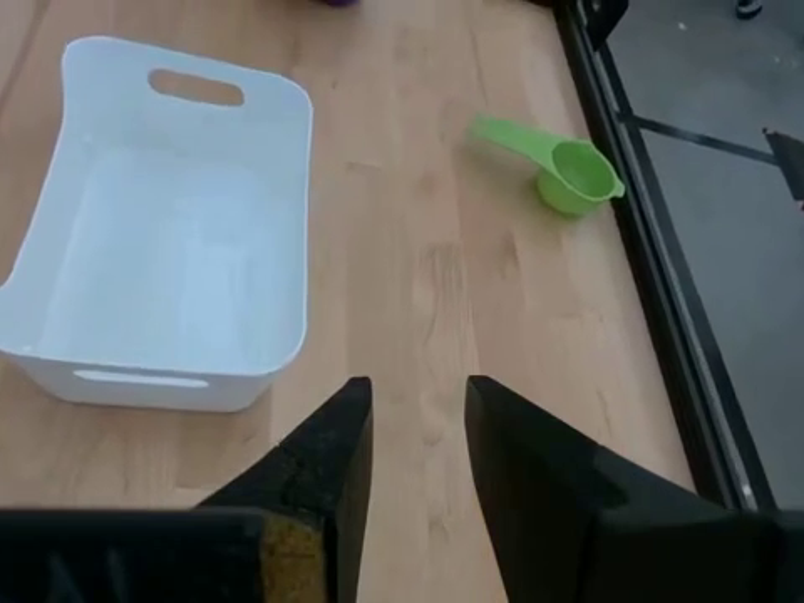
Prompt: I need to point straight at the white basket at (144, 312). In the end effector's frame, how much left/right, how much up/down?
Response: left by 139 millimetres / down by 59 millimetres

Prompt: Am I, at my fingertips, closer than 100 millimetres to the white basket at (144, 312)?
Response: no

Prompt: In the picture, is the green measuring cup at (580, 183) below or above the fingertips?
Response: above

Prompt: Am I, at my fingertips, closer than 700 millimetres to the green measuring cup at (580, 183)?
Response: yes

